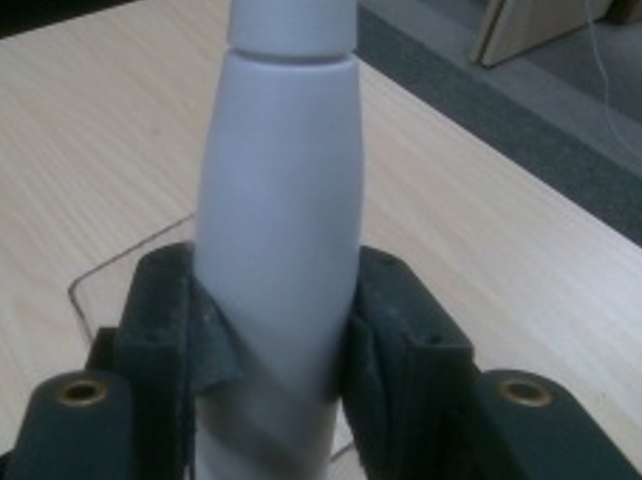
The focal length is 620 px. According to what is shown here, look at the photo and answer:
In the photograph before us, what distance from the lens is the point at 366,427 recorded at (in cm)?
8.5

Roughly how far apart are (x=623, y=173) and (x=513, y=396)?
139.1 centimetres

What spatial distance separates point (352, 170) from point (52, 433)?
0.164 ft

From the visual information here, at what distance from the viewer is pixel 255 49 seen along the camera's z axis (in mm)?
78

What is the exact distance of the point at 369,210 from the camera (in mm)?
428

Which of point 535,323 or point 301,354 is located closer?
point 301,354

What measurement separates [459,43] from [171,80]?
122.1cm

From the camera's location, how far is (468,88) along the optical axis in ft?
4.791

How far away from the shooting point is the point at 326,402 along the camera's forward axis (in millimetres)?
95

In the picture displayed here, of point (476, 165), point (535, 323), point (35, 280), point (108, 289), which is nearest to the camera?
point (108, 289)

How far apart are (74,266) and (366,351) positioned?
1.029 feet

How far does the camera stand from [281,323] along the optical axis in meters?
0.086

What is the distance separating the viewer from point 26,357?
312 mm

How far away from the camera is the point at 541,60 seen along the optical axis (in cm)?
157.4

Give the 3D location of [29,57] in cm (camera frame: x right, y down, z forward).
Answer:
(-25.0, -15.9, 49.8)

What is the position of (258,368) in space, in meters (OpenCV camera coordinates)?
(-0.009, 0.019, 0.088)

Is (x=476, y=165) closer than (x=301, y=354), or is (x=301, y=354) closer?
(x=301, y=354)

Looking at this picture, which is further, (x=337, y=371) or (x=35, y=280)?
(x=35, y=280)

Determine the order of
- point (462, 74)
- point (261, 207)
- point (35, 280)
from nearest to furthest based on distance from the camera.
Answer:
1. point (261, 207)
2. point (35, 280)
3. point (462, 74)

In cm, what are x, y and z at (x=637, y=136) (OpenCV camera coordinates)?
(64.5, -21.3, 141.5)

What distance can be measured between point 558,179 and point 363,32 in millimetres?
601

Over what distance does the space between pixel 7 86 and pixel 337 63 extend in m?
0.475

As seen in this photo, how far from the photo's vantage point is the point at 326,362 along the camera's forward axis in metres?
0.092
